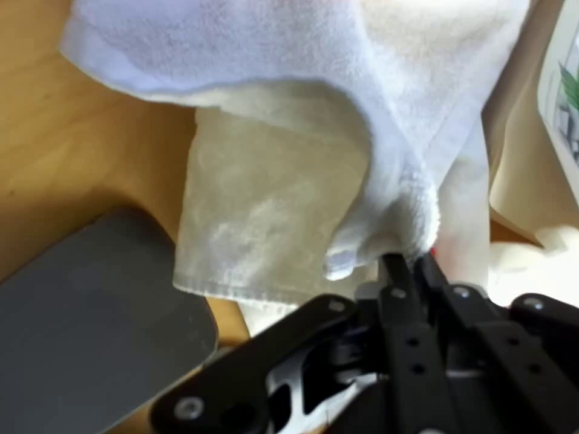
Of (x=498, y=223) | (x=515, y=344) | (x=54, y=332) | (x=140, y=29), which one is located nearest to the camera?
(x=515, y=344)

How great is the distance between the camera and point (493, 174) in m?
0.226

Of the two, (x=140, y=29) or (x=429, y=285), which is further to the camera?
(x=140, y=29)

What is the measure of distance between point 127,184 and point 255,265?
84 millimetres

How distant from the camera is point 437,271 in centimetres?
14.0

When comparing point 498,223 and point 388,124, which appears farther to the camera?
point 498,223

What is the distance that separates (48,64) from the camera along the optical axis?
7.88 inches

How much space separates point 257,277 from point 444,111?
0.329ft

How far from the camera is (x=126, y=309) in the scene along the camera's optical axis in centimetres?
22.1

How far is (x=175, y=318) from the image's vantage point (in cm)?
23.3

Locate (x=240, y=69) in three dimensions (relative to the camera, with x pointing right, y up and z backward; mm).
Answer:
(-17, 52, -158)

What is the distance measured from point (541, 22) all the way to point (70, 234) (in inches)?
10.38

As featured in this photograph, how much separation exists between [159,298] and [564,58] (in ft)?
0.809

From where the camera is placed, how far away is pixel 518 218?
231 mm

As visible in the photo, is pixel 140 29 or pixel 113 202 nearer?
pixel 140 29

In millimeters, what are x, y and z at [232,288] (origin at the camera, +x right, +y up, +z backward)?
(-22, -28, -178)

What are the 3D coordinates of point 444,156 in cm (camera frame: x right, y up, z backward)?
(6.3, 2.5, -17.6)

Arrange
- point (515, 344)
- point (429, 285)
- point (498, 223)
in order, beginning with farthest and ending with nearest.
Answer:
point (498, 223), point (429, 285), point (515, 344)

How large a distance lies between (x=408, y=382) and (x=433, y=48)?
0.136 metres

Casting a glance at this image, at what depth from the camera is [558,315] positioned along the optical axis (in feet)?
0.355

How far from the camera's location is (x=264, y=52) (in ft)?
0.516

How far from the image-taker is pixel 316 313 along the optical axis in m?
0.116

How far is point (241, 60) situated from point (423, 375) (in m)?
0.121
